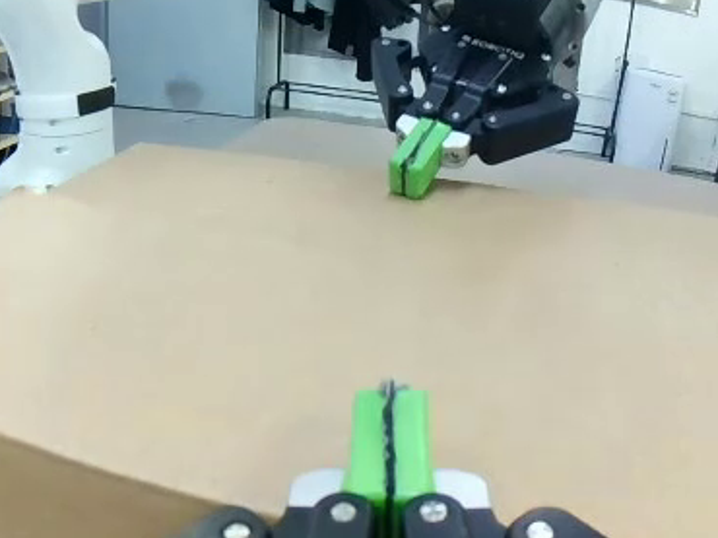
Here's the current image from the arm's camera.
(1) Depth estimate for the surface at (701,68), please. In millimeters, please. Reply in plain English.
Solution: The surface at (701,68) is at a depth of 3704 mm.
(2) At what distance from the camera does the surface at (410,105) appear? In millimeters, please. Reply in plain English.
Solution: The distance between the lens and the surface at (410,105) is 370 mm.
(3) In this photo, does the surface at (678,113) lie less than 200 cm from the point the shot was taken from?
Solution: No
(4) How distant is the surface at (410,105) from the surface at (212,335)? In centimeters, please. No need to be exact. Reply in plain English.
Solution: From the surface at (212,335) to the surface at (410,105) it is 21 cm.
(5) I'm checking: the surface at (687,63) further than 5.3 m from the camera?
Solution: No
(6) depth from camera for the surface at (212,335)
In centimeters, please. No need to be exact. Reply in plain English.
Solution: From the lens, the surface at (212,335) is about 21 cm away.
